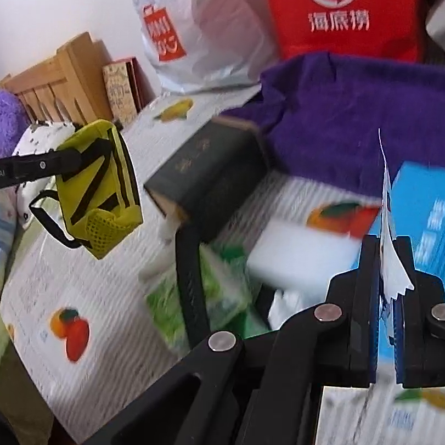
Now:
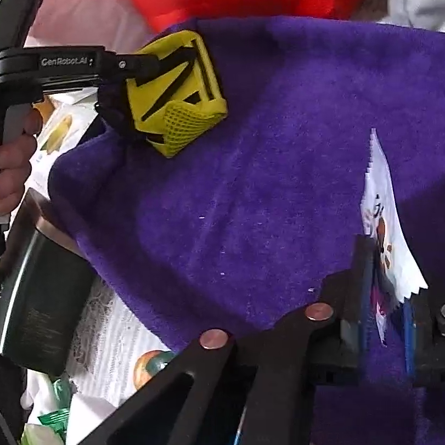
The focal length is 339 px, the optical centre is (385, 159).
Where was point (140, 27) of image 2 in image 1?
[270, 50]
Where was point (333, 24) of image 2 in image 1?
[423, 66]
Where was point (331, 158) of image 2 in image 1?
[427, 122]
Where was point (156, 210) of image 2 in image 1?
[324, 140]
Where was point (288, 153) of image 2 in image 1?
[405, 120]
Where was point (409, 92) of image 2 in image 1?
out of view
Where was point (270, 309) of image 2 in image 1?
hidden
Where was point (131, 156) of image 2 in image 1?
[289, 118]
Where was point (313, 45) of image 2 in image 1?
[410, 76]
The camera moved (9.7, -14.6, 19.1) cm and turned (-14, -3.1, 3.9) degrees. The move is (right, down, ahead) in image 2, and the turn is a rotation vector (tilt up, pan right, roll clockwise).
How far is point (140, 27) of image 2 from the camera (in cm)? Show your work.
Match in image 1: (270, 50)
Lens distortion: too large to triangulate
Estimated depth ≈ 28.9 cm
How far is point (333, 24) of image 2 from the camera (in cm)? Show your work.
Match in image 1: (423, 66)
Lens distortion: too large to triangulate
Estimated depth ≈ 21.1 cm
